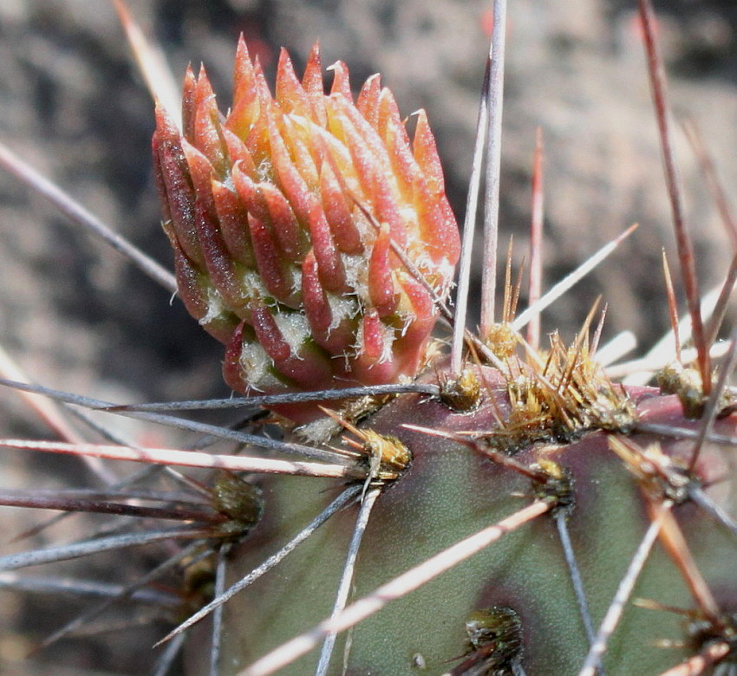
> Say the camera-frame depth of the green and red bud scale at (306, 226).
~0.095 m
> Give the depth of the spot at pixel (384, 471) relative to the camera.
~0.099 m
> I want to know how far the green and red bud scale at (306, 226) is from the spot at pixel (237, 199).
~0.006 m
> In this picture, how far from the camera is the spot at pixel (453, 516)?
~0.096 m
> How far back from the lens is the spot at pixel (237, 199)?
~0.094 m
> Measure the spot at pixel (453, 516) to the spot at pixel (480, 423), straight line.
~0.008 m
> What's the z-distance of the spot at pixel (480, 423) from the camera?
~0.098 m
